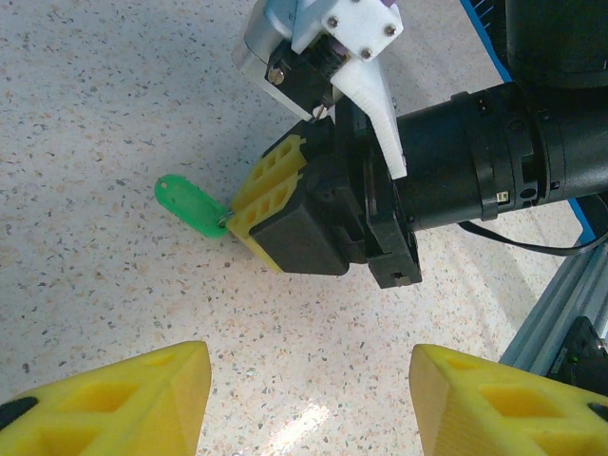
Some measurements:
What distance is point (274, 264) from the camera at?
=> That's 0.198 m.
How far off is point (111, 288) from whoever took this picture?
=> 0.182 m from the camera.
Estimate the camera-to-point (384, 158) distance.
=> Around 0.153 m.
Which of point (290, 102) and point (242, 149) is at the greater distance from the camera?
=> That would be point (242, 149).
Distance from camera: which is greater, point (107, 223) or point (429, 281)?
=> Point (429, 281), I'd say.
